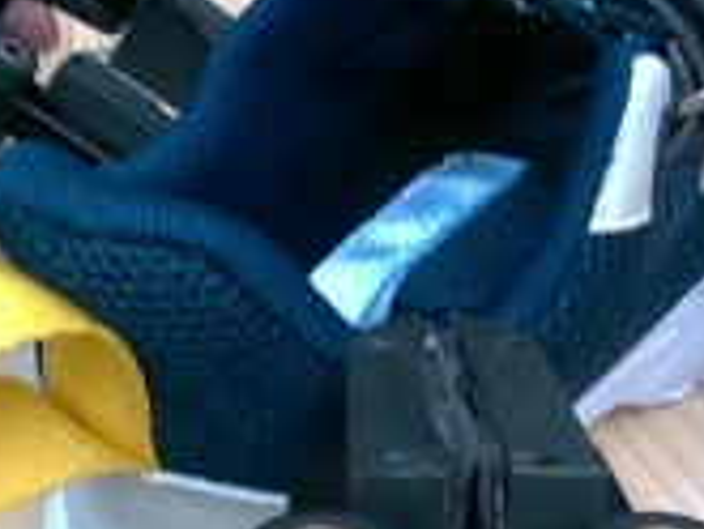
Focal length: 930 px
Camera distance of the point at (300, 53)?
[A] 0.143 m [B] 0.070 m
A
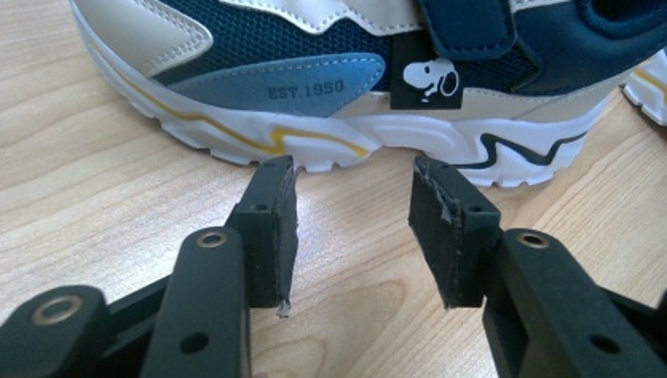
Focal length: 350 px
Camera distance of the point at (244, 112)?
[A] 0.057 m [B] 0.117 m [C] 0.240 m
B
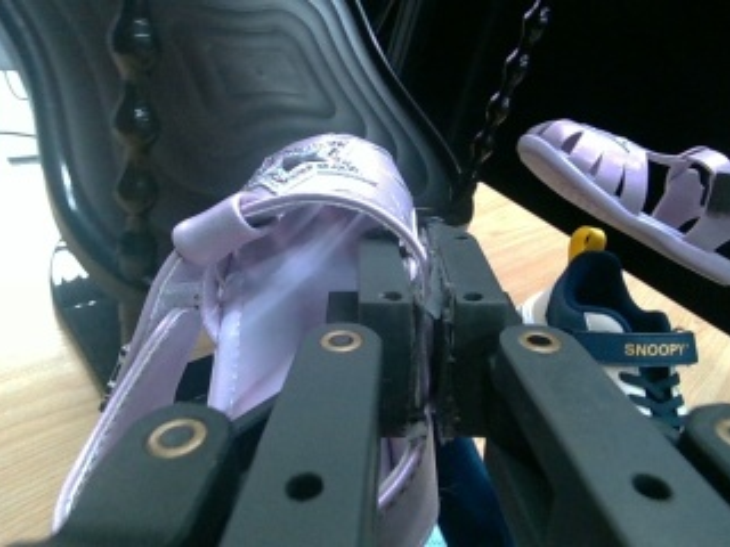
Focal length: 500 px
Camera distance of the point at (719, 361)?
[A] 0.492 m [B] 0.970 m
A
